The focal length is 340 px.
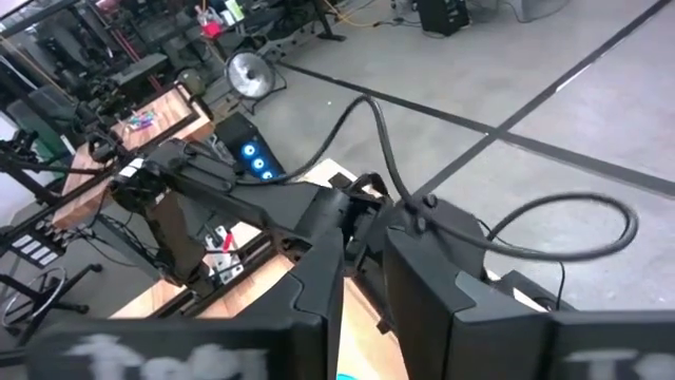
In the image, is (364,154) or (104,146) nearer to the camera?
(104,146)

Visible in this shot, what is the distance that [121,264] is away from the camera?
8.254ft

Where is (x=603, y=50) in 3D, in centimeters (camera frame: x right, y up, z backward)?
(172.8, 88.3, -219.2)

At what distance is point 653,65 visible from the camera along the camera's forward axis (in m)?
1.896

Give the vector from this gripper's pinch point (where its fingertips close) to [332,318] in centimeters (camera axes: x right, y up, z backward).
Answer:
(-1.1, -0.8, 3.9)

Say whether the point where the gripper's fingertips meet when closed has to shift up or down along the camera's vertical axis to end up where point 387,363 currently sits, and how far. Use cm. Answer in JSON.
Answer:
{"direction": "down", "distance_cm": 23.0}

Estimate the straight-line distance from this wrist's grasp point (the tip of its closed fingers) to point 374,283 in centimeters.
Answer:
20.9

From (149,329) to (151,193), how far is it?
40.0 cm

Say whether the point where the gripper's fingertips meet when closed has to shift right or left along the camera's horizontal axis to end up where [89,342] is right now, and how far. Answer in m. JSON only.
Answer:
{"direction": "left", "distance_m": 0.036}

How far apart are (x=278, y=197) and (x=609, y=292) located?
1368mm

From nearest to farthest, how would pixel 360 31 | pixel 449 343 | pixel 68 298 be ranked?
pixel 449 343
pixel 68 298
pixel 360 31

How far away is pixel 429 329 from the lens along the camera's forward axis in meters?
0.072

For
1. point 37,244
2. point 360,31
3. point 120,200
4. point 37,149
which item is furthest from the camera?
point 360,31

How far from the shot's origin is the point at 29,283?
2.516 m

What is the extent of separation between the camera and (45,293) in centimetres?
236.6

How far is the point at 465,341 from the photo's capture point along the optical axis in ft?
0.187

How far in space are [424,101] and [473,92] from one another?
34.3 centimetres

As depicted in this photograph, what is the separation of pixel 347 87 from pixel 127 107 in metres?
1.879

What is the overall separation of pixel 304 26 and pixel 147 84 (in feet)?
8.842

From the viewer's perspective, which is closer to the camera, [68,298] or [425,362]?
[425,362]

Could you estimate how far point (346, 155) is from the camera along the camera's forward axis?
8.082 ft

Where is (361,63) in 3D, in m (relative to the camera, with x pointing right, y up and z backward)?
(0.271, 1.288, -3.586)

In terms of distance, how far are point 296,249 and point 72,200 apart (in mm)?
1637

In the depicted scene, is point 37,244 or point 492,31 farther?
point 492,31

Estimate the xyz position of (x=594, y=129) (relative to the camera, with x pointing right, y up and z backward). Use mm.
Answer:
(1322, 297, -1739)

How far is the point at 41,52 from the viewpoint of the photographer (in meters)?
3.579

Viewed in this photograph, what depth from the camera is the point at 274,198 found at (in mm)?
329
